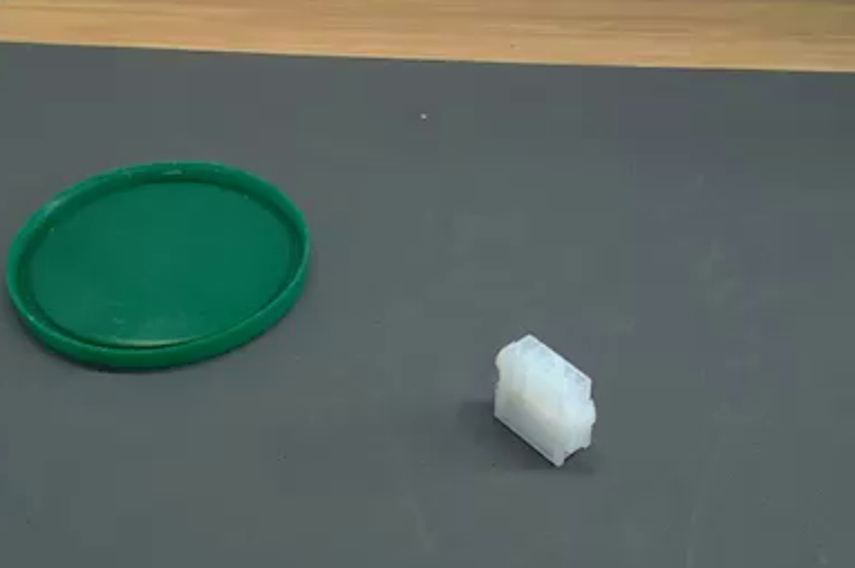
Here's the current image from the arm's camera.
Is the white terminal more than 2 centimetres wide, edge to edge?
Yes.
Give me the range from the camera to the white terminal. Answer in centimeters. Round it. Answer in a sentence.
The estimated depth of the white terminal from the camera is 35 centimetres.
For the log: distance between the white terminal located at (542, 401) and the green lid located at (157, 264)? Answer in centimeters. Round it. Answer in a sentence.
From the white terminal to the green lid it is 13 centimetres.
